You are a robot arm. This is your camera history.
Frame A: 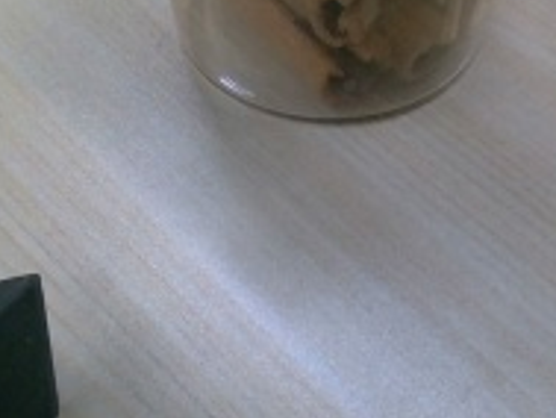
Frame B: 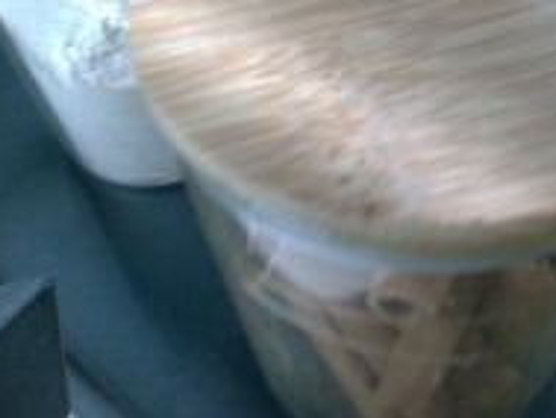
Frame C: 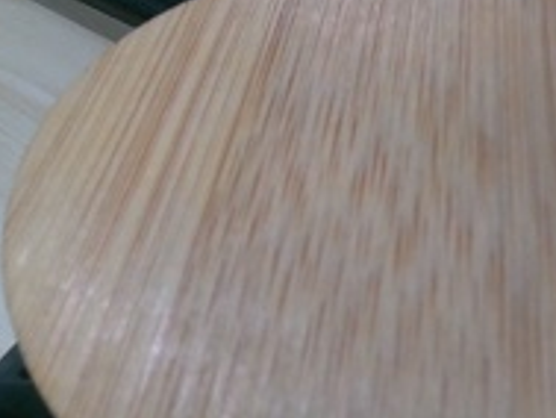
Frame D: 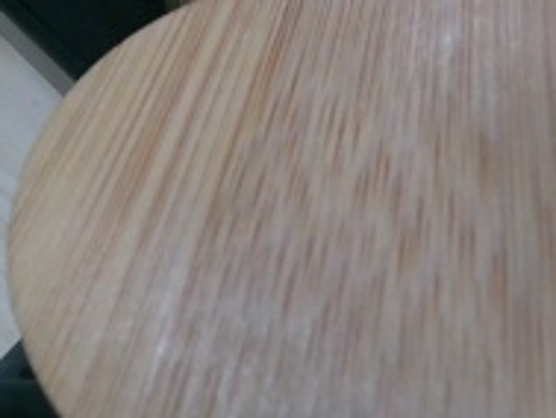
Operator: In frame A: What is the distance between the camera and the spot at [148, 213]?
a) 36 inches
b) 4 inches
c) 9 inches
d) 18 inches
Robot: b)
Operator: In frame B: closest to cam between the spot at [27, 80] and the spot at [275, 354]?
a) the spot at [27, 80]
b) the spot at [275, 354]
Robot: b)
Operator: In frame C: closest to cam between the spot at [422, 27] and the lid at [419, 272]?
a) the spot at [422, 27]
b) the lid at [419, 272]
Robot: b)
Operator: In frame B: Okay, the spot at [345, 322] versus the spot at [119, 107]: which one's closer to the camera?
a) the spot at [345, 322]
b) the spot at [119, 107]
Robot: a)
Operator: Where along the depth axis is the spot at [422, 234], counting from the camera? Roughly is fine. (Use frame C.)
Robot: 3 inches
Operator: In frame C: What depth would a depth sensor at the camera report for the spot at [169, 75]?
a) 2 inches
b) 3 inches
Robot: b)
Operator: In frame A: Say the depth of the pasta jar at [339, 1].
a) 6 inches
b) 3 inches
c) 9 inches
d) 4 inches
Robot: d)
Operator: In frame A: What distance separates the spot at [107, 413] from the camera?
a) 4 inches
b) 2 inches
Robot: a)
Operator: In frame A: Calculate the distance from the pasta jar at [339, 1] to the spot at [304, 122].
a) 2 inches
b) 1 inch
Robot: b)
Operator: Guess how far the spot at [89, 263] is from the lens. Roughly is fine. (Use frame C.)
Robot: 3 inches
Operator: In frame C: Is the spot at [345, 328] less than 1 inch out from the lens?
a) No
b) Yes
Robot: a)
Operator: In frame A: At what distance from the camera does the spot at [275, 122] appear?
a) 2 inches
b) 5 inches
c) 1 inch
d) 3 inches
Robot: b)
